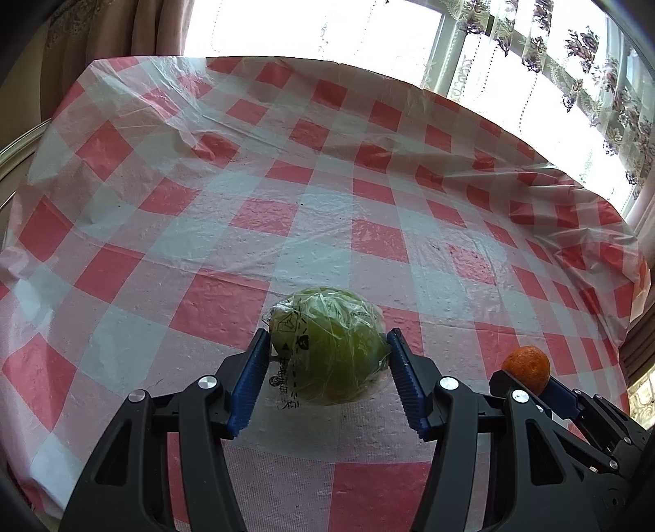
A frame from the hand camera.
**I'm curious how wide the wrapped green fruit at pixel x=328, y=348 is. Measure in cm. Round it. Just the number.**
5

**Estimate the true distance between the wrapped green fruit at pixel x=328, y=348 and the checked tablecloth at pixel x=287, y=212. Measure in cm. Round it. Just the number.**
18

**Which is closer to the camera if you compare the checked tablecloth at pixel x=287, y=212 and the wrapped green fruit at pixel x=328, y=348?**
wrapped green fruit

